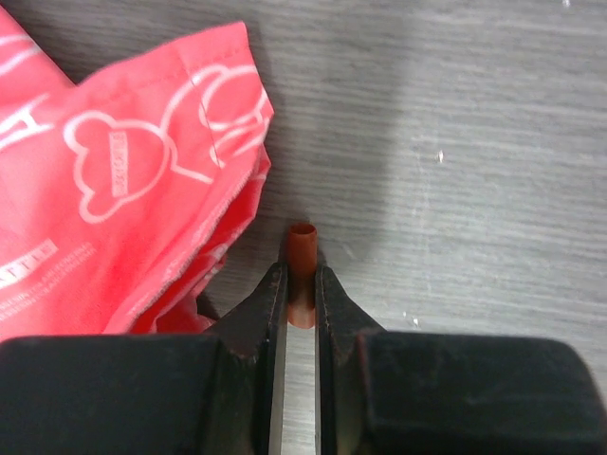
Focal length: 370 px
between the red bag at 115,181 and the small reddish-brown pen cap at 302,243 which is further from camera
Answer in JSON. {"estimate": "small reddish-brown pen cap"}
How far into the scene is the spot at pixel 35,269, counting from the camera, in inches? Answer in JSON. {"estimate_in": 3.7}
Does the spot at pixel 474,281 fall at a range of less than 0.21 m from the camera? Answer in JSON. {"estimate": true}
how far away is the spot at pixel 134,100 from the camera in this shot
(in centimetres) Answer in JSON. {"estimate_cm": 9.3}
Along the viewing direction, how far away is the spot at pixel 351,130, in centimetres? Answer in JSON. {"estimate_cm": 12.3}
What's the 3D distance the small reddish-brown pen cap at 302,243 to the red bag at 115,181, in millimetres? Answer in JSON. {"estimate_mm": 64}
